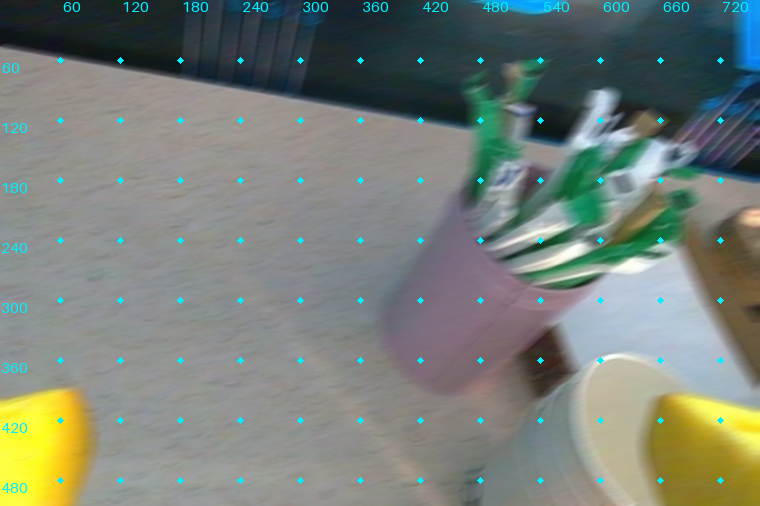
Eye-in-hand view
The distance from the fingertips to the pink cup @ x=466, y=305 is 267 mm.
